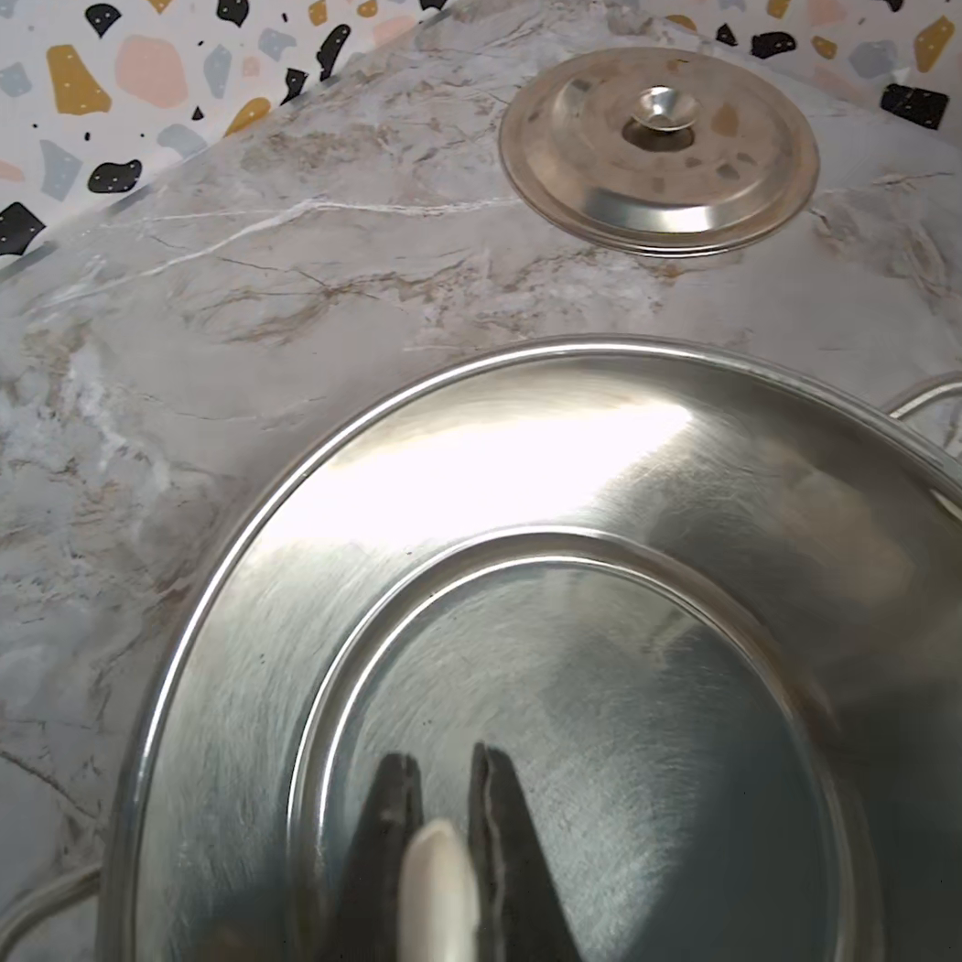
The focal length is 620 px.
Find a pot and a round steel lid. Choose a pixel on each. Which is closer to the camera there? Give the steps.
Pot: at (627, 559), depth ≈ 33.0 cm
Round steel lid: at (657, 151), depth ≈ 49.9 cm
Comparison: 33.0 < 49.9
Closer to the camera: pot
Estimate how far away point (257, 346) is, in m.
0.43
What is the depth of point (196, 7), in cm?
50.7
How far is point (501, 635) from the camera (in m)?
0.32
